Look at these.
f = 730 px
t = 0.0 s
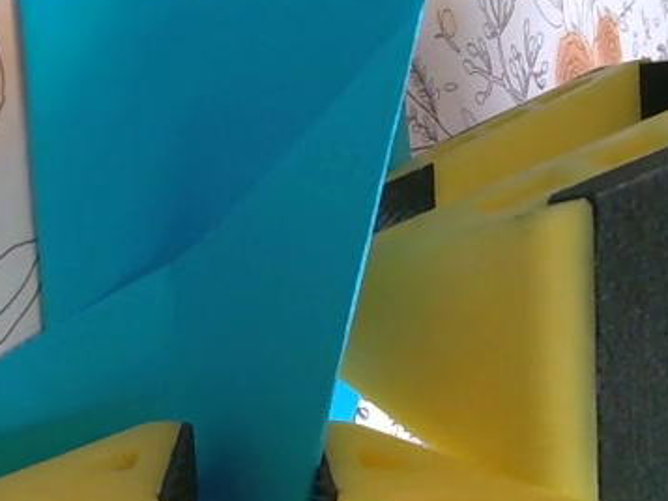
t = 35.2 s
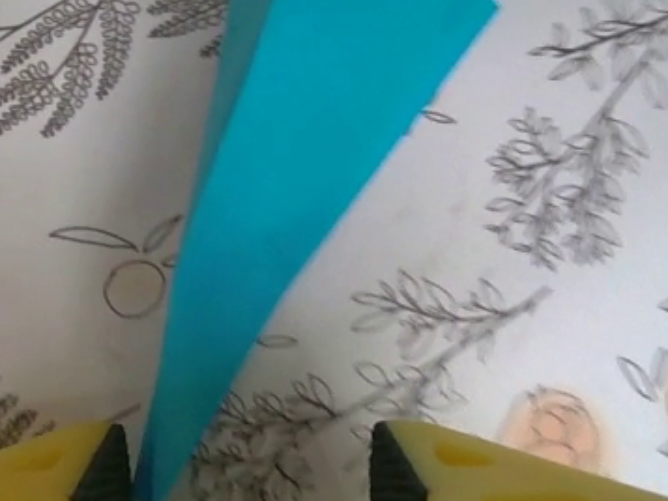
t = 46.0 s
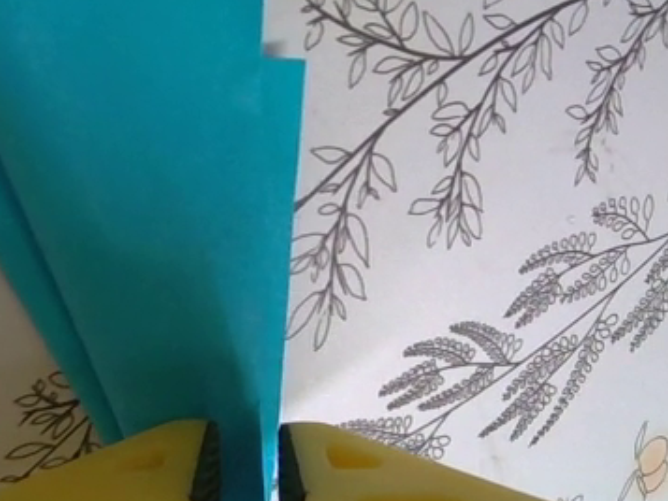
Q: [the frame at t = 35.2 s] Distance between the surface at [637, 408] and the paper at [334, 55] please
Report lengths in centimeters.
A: ~7.1 centimeters
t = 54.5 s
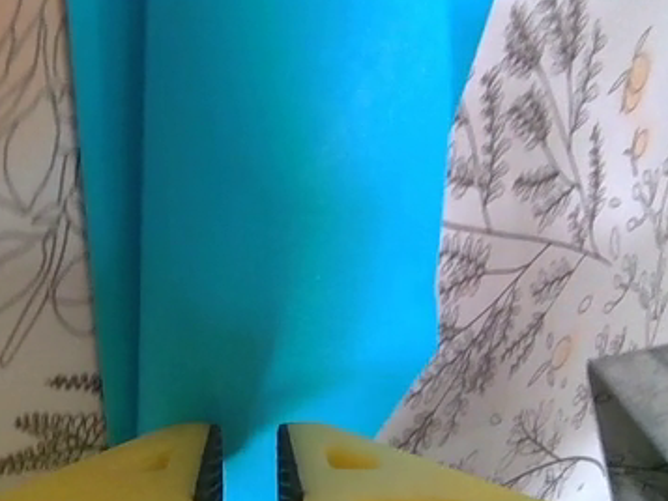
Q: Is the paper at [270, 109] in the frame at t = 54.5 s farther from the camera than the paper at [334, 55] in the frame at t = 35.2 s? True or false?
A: false
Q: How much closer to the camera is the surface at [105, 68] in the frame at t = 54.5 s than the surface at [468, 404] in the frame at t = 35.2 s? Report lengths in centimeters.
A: 3.8 centimeters
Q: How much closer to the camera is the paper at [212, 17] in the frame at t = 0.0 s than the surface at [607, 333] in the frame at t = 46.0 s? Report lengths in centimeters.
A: 5.1 centimeters
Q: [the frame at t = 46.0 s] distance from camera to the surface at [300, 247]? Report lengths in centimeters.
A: ~10.1 centimeters
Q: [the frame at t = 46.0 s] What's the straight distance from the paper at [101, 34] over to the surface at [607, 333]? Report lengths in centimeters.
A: ~11.0 centimeters
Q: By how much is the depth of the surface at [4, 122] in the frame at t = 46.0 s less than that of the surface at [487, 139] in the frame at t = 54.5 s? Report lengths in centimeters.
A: 6.3 centimeters
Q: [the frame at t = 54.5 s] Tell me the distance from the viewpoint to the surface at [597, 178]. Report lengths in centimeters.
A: ~17.6 centimeters
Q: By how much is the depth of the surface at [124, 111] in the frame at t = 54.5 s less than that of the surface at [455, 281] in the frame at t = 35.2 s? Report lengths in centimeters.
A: 3.5 centimeters
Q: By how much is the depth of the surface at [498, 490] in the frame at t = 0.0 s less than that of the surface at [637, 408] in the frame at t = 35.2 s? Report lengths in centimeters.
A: 4.5 centimeters
